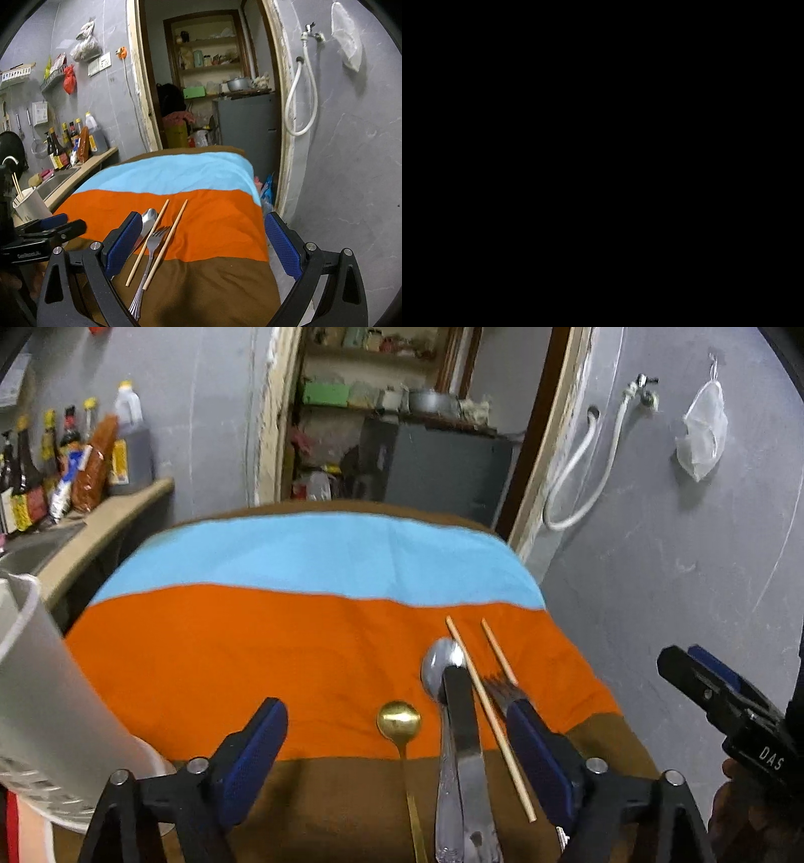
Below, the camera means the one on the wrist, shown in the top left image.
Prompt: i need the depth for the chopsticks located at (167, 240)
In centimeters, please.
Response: about 20.8 cm

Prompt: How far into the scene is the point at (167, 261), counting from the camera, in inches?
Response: about 7.1 in

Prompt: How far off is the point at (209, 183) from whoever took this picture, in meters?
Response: about 0.329 m

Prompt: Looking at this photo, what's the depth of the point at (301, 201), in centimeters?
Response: about 80.4 cm

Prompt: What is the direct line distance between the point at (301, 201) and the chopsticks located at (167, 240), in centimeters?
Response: about 90.2 cm

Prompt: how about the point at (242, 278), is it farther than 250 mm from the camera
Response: no

